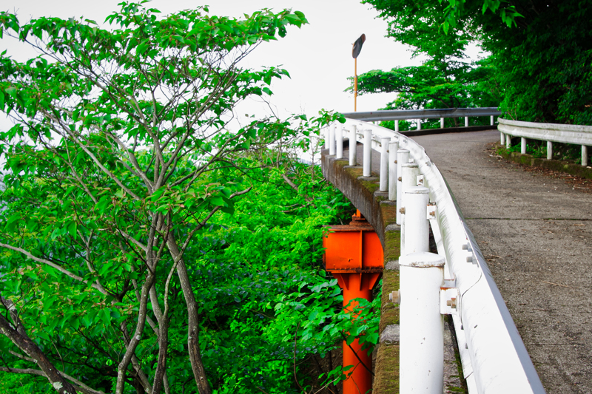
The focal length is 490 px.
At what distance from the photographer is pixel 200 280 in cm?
900

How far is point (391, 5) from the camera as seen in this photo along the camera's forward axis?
1600 centimetres

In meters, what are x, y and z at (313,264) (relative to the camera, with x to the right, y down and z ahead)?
(0.44, 1.70, 12.34)

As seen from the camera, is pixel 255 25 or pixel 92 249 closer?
pixel 255 25

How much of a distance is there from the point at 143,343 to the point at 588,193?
7.08 m

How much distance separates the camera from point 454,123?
2411 cm

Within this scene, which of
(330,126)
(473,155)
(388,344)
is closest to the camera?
(388,344)

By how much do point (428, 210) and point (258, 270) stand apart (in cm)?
817

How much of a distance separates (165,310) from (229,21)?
3708mm

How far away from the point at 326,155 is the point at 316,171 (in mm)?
4067

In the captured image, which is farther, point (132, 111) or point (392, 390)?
point (132, 111)

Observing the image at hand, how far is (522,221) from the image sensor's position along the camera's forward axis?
17.8 feet

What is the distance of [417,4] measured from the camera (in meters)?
13.4

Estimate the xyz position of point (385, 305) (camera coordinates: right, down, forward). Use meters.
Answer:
(0.59, 0.72, 3.22)

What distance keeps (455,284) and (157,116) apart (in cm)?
610

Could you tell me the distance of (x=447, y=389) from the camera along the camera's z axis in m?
2.09

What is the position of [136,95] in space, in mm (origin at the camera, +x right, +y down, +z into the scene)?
(-2265, -1439, 7085)

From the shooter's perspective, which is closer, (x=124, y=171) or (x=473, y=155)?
(x=124, y=171)

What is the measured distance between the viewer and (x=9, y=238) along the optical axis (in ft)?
27.5

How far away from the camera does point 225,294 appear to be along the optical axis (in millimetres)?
8550

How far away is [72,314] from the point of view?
4858 millimetres

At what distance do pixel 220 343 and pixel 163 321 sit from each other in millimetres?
2496

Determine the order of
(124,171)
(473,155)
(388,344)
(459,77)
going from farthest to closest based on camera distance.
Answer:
(459,77) > (473,155) > (124,171) > (388,344)
